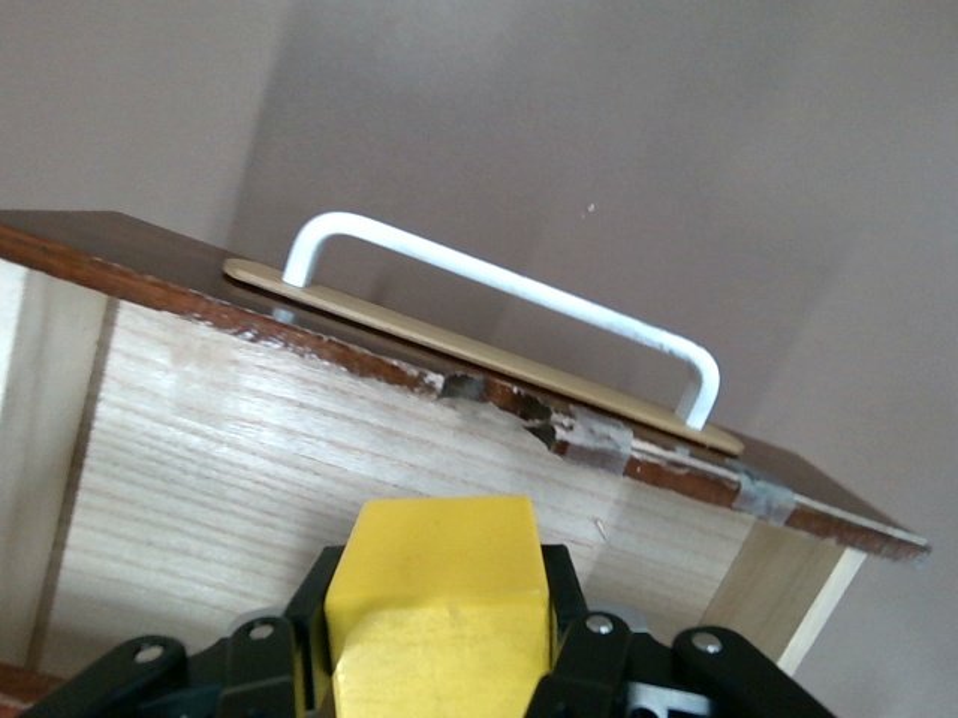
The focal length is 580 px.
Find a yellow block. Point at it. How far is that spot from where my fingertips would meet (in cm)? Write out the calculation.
Where the fingertips would meet: pixel (444, 572), depth ≈ 16.4 cm
Yellow block: pixel (437, 599), depth ≈ 13.0 cm
Forward = object depth - fingertip depth = 13.0 - 16.4 = -3.4 cm
Right of the fingertips ≈ 0.1 cm
Down from the fingertips ≈ -0.6 cm
Straight-line distance = √(forward² + right² + down²) = √((-3.4)² + 0.1² + (-0.6)²) = 3.5 cm
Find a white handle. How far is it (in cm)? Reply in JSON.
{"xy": [696, 403], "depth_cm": 21.7}
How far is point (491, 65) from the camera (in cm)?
31.3
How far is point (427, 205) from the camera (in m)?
0.333
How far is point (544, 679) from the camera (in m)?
0.091
